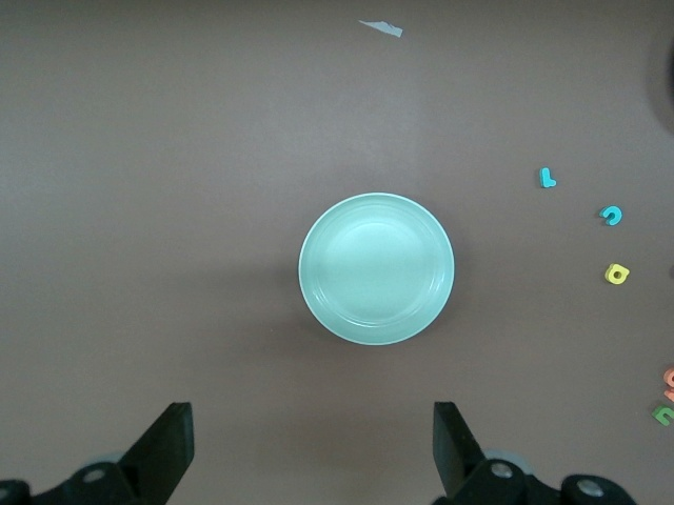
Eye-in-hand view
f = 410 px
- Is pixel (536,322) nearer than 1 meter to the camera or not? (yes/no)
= yes
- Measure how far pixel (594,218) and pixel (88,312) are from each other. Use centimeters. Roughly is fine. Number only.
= 69
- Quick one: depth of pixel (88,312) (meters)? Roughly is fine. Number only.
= 0.56
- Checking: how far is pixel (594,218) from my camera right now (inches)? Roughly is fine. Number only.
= 21
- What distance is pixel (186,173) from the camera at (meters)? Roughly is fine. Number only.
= 0.53
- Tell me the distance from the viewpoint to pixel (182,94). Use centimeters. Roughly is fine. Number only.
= 51
